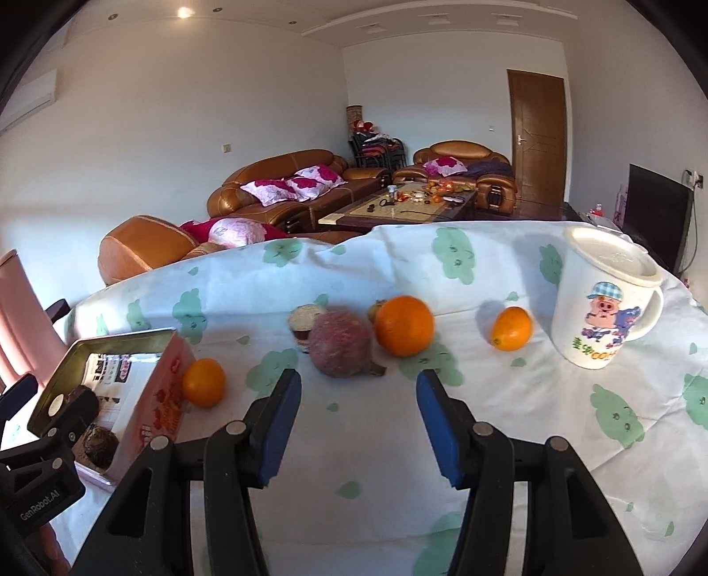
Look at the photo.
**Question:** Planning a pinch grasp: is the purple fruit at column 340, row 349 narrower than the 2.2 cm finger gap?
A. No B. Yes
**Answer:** A

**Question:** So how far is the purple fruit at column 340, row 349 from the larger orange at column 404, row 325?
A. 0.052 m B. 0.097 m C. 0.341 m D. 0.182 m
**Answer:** A

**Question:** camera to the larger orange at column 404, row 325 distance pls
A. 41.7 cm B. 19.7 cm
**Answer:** B

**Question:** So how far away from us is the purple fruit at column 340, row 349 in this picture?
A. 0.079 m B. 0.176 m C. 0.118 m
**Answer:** B

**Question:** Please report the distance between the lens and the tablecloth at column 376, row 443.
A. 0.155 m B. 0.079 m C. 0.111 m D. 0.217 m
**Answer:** A

